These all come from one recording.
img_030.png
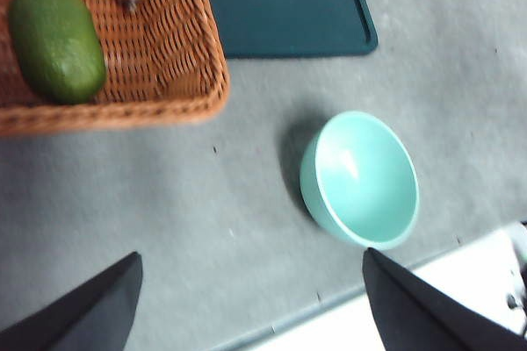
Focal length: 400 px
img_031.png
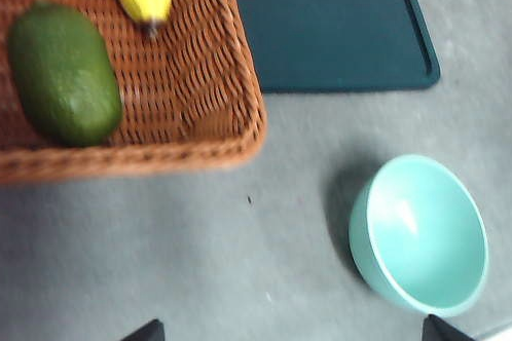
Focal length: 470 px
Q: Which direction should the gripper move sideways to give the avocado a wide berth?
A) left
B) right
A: B) right
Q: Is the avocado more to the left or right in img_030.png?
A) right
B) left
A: B) left
